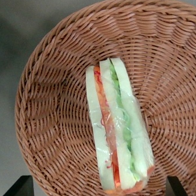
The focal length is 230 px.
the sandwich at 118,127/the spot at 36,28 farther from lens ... the spot at 36,28
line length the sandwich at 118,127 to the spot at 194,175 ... 15.1 centimetres
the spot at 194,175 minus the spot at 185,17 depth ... 7.0 centimetres
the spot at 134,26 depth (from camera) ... 25.6 centimetres
